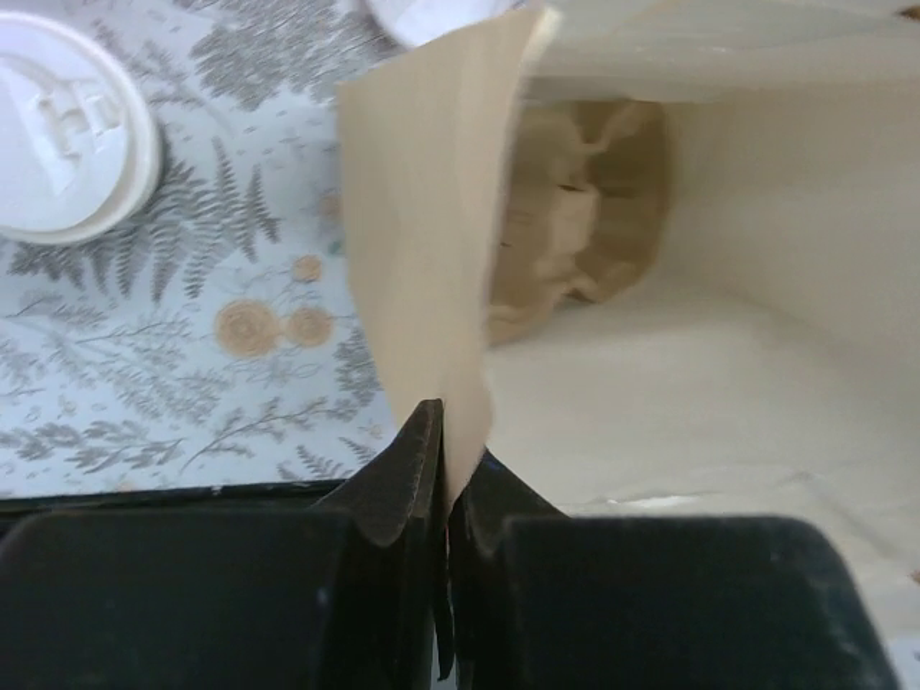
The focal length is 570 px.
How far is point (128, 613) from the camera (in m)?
0.03
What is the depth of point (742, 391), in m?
0.23
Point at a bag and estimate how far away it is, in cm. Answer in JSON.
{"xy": [745, 380], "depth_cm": 23.8}
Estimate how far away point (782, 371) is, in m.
0.24
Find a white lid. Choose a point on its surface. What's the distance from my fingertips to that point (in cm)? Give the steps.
Where the fingertips would meet: pixel (443, 418), depth: about 14.9 cm
White lid: pixel (78, 130), depth: about 22.4 cm
Ahead = object depth - fingertip depth = 22.4 - 14.9 = 7.5 cm
Right of the fingertips: about -14.7 cm
Down from the fingertips: about -10.6 cm
Straight-line distance = sqrt(ahead^2 + right^2 + down^2) = sqrt(7.5^2 + (-14.7)^2 + (-10.6)^2) = 19.6 cm
